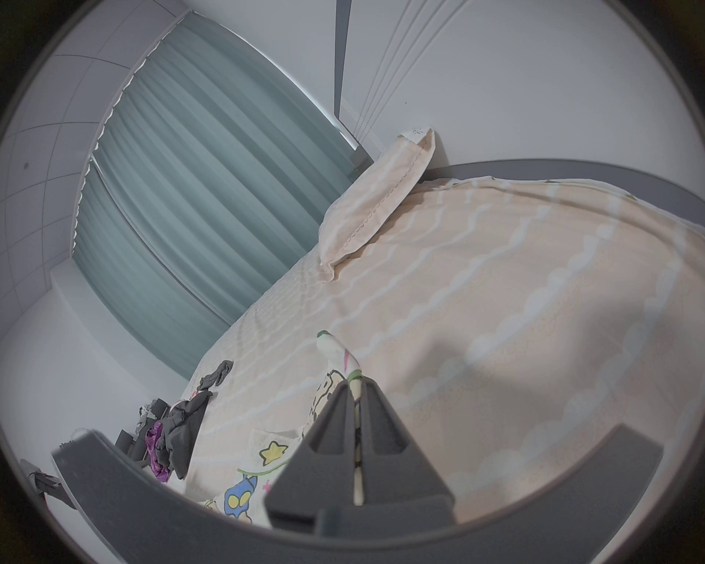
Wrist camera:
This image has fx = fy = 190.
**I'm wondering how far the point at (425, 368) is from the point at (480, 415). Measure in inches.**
Roughly 2.3 in in a straight line.

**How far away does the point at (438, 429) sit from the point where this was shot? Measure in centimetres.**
Its depth is about 10.3 cm.

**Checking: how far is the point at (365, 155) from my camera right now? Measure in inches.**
I'd estimate 34.0 in.

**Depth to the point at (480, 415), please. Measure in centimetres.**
It's 9.2 cm away.

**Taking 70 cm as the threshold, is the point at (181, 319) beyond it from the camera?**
Yep

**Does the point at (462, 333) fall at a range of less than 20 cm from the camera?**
Yep

